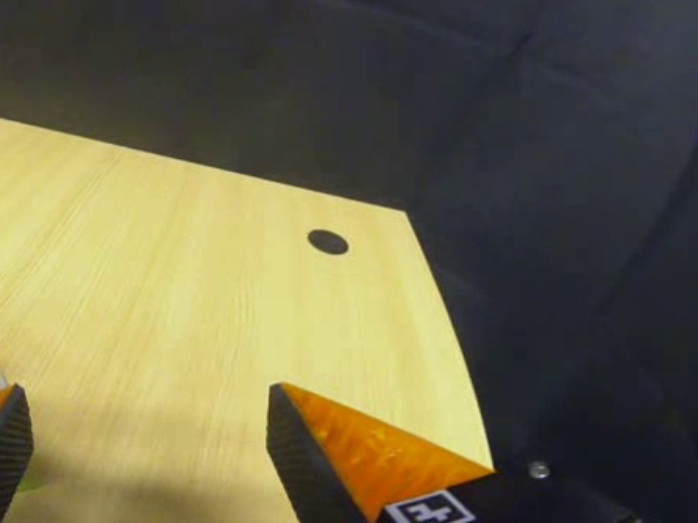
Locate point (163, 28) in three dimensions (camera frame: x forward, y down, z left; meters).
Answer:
(0.509, -0.315, 0.206)

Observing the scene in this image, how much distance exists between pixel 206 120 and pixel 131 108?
0.10 metres

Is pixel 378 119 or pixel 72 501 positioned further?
pixel 378 119

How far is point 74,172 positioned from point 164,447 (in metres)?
0.41

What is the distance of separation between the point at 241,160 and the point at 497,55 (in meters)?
0.38

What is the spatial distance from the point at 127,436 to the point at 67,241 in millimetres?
246

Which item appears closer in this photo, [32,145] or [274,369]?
[274,369]

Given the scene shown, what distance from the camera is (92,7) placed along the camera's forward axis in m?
0.47

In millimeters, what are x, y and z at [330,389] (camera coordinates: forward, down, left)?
(418, 122, 9)

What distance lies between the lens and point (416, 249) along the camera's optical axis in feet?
2.20

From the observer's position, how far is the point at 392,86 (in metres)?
0.60

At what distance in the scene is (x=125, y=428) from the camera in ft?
1.02

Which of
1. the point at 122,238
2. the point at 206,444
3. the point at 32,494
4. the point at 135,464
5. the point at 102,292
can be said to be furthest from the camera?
the point at 122,238

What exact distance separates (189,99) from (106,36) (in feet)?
0.46

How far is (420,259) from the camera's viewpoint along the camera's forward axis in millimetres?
653

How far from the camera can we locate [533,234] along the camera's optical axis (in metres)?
0.77

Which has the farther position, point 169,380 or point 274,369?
point 274,369

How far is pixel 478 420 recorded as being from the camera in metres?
0.45

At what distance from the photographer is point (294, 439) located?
13.5 cm

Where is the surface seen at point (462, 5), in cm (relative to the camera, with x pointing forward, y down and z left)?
(53.3, -32.7, -16.8)

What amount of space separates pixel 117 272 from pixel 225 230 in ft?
0.49

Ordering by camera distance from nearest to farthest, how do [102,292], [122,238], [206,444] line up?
1. [206,444]
2. [102,292]
3. [122,238]

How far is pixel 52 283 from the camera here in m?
0.39
